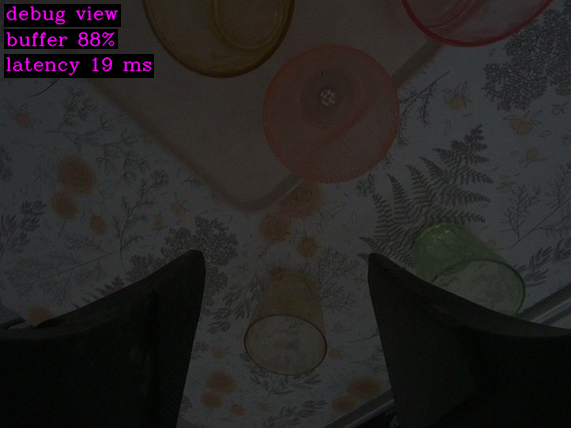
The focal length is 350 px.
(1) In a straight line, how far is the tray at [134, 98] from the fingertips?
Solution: Around 23.4cm, I'd say.
